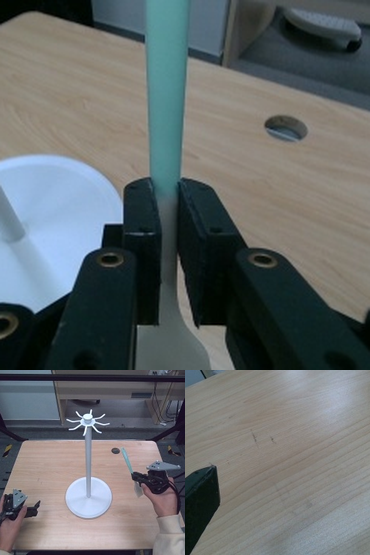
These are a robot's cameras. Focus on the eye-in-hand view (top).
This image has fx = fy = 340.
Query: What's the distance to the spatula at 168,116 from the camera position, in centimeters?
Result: 8.8 cm
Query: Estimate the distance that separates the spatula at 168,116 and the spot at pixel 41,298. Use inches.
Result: 9.1 in
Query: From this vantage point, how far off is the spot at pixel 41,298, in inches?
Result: 10.1 in
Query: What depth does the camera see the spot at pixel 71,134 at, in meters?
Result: 0.400 m
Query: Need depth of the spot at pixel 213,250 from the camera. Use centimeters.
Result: 7.8 cm
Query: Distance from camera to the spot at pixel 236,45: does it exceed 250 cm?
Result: no
